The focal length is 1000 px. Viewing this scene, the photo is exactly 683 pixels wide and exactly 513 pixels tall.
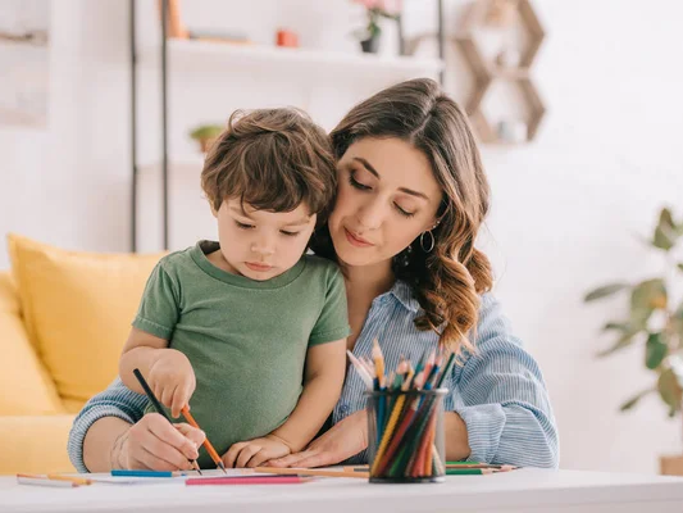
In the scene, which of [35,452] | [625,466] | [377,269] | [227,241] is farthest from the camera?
[625,466]

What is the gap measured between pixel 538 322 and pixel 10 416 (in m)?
2.35

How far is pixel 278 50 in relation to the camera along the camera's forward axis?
3.53 meters

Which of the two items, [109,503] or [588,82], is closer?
[109,503]

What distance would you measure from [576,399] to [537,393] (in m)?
2.88

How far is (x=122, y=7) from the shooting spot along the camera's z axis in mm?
3517

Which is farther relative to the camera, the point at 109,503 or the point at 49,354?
the point at 49,354

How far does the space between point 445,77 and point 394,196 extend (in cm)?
268

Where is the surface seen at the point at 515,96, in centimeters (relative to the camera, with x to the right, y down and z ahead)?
(72, -66, 414)

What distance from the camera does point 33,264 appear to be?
8.92 feet

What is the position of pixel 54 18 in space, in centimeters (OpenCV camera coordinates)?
(-99, -82, 344)

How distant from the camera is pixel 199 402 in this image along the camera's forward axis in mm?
1257

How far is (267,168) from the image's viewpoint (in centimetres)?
126

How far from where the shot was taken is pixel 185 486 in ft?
2.93

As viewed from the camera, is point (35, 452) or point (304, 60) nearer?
point (35, 452)

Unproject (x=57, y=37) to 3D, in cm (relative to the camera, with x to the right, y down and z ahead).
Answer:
(-98, -75, 344)

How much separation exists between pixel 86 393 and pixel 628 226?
2594mm

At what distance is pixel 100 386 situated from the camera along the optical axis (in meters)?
2.62

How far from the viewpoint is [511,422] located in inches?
51.9

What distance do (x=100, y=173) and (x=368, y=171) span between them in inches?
86.7

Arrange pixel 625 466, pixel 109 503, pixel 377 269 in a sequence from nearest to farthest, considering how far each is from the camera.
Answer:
pixel 109 503 → pixel 377 269 → pixel 625 466

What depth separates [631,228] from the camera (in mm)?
4318

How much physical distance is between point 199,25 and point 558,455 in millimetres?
2648
